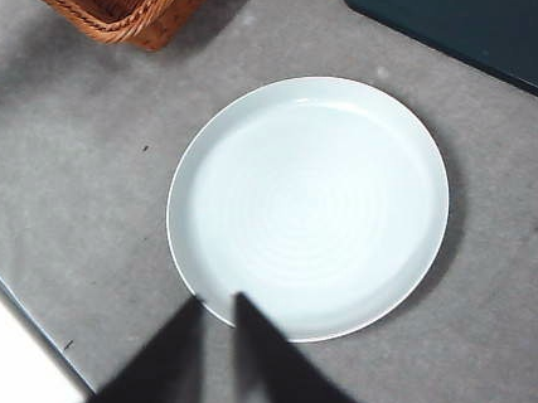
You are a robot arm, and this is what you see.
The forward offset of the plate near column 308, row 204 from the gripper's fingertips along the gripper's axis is 25cm.
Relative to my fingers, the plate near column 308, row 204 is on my right.
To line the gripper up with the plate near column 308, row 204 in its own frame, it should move 6cm to the right and 8cm down.
